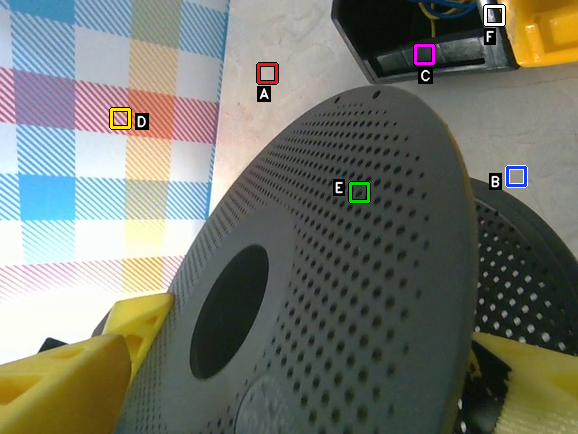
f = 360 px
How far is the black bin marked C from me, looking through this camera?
0.241 m.

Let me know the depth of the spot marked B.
0.229 m.

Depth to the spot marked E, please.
0.102 m.

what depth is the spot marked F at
0.184 m.

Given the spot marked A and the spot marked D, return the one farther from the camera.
The spot marked D.

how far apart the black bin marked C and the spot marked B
0.102 m.

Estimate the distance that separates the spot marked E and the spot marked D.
0.692 m.

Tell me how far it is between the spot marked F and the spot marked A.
0.383 m.

